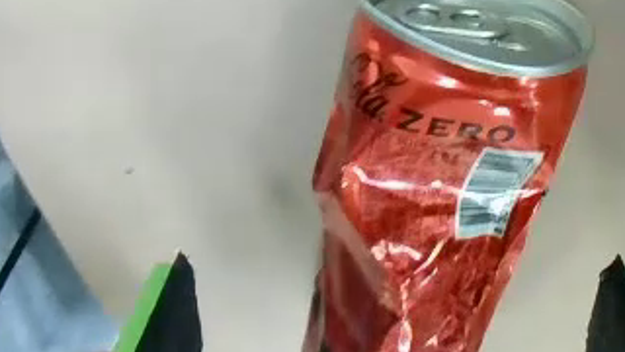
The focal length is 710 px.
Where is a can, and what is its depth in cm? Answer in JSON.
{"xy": [463, 71], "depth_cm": 12.8}
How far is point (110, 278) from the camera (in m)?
0.245
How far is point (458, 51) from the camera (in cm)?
12.8
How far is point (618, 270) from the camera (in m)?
0.131
